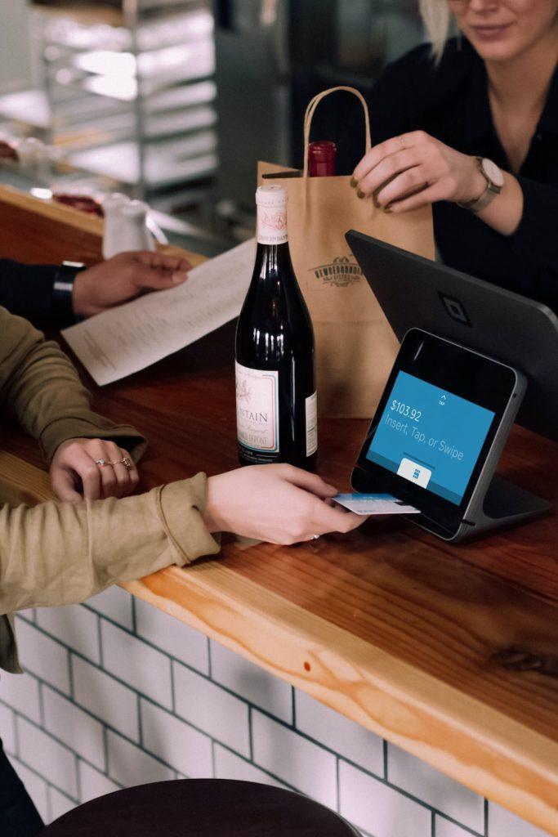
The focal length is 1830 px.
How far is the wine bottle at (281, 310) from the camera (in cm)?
194.2
